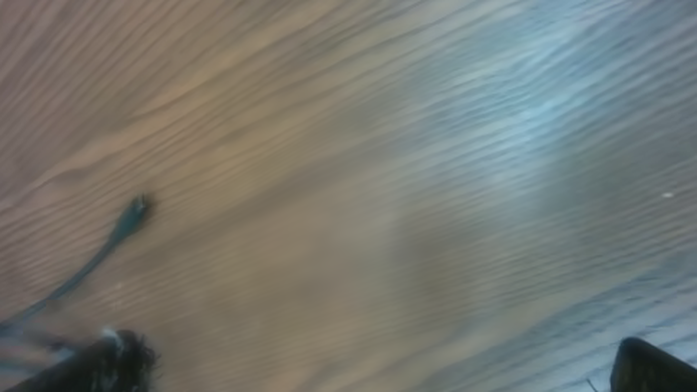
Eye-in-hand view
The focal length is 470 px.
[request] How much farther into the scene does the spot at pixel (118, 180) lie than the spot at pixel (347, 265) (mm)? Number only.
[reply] 59
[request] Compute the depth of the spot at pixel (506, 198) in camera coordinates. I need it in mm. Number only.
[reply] 186
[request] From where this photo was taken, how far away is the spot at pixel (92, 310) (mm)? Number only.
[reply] 299
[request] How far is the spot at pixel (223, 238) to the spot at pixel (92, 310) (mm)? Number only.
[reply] 114
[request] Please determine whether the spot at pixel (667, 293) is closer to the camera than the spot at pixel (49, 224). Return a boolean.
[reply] True
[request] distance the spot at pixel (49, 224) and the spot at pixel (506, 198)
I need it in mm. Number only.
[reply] 280
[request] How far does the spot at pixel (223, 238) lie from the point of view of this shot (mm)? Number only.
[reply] 250
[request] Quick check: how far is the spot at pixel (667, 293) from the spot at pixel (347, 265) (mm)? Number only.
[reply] 131
